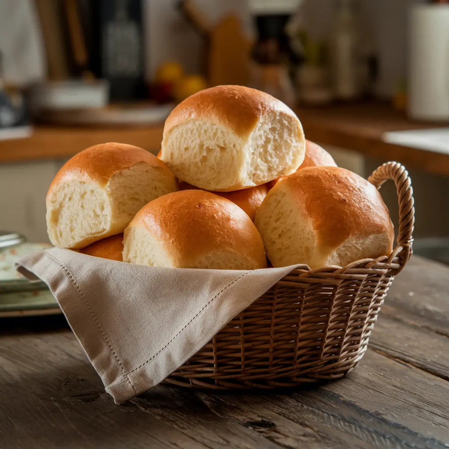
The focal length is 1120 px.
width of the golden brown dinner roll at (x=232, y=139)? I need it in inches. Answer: 3.5
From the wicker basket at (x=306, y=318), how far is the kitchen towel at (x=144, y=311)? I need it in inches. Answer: 3.7
